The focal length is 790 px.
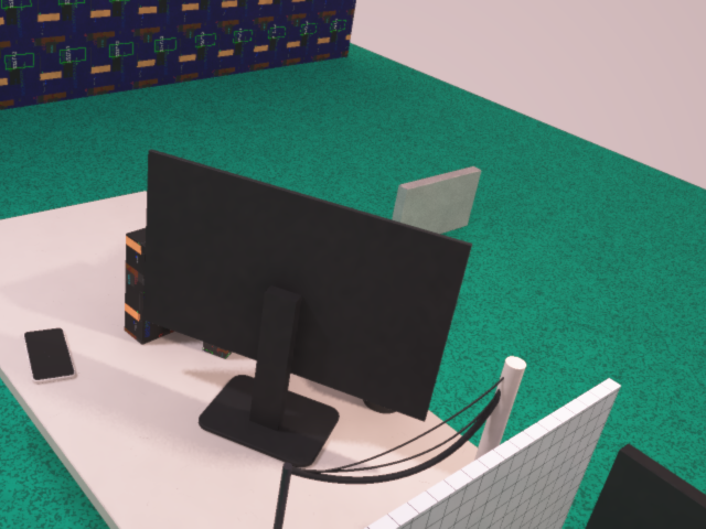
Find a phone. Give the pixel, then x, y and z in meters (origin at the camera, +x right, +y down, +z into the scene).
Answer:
(49,355), at (-0.571, 0.171, 1.450)

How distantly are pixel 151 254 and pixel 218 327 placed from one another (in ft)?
0.564

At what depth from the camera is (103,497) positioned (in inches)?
46.96

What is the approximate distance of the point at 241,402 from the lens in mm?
1422

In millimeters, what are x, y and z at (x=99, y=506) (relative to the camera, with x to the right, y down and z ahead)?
(-389, 373, 1191)

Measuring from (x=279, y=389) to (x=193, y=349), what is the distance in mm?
296

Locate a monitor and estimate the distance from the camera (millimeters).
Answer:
(296, 300), 1247 millimeters

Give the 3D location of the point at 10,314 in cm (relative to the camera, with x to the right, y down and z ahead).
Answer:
(-69.0, 10.1, 155.2)

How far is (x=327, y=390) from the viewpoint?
1.509 metres

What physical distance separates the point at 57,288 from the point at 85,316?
0.126 m

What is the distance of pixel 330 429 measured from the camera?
140.0 centimetres

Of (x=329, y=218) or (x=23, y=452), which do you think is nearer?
(x=329, y=218)

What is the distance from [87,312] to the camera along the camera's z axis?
1.601m

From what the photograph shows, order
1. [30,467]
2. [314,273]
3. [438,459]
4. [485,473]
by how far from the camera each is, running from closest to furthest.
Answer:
[485,473], [438,459], [314,273], [30,467]

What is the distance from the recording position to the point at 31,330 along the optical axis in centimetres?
152.0

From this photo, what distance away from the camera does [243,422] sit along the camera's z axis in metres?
1.377

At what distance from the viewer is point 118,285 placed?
1705mm

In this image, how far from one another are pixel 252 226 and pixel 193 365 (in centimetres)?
39.9

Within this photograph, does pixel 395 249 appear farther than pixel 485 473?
Yes
